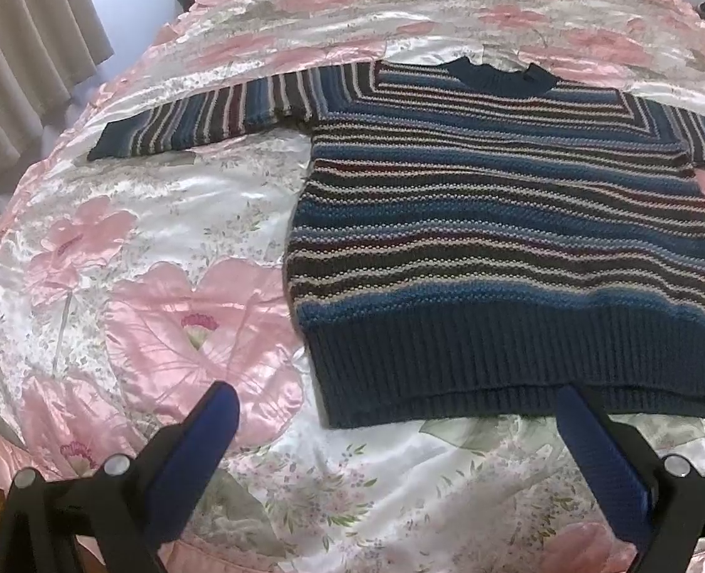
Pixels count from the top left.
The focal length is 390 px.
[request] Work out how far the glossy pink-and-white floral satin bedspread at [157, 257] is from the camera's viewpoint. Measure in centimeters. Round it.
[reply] Roughly 35 centimeters
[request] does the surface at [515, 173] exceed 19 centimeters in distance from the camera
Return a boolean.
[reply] True
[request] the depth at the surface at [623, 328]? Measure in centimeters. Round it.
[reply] Roughly 27 centimeters
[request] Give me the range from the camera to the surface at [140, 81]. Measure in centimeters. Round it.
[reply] Roughly 59 centimeters
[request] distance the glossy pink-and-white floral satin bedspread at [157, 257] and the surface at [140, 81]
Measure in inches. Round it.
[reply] Roughly 19 inches
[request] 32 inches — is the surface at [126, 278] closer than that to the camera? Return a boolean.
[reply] True
